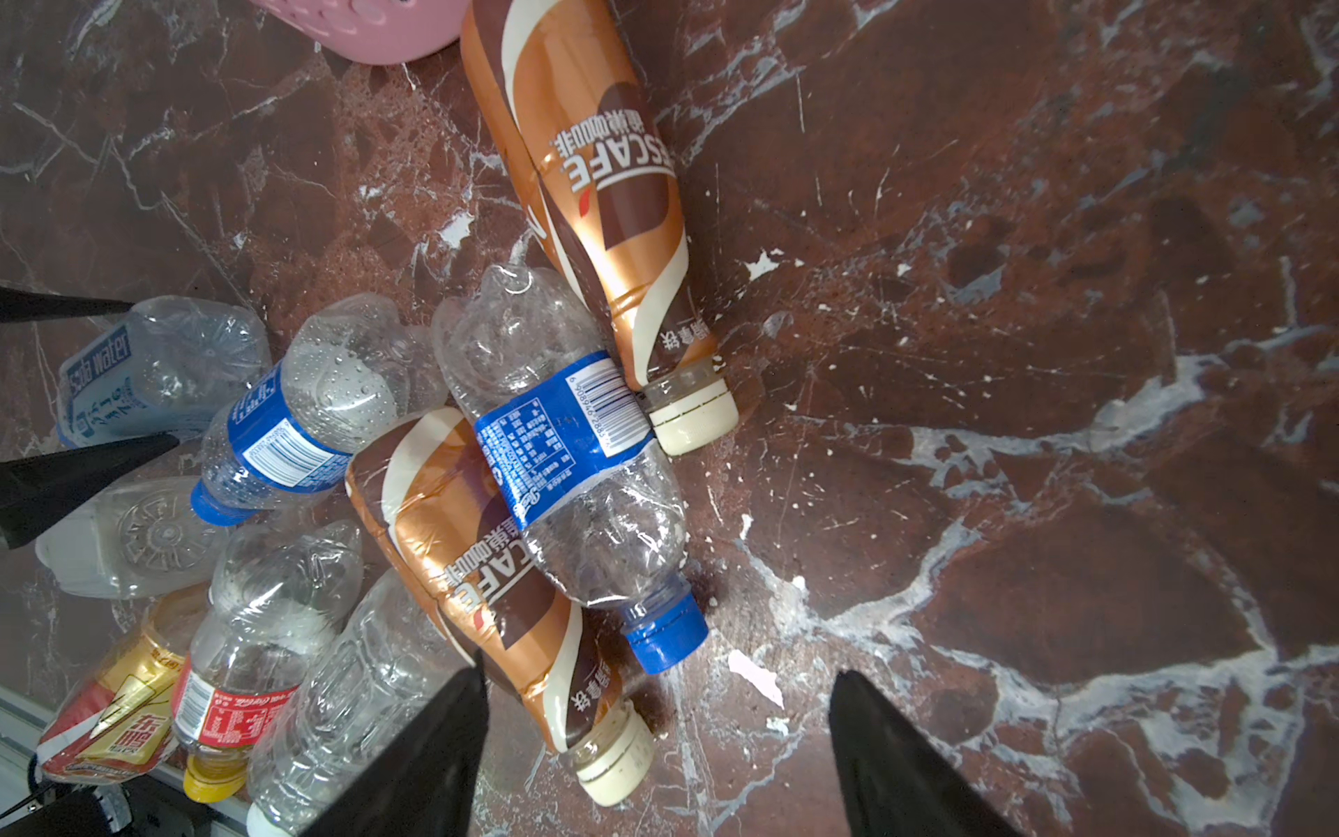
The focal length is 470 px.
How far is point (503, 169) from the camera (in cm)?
23.3
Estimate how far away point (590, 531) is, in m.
0.186
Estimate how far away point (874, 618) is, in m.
0.180
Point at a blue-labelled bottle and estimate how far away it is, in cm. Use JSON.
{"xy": [579, 460], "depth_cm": 18.1}
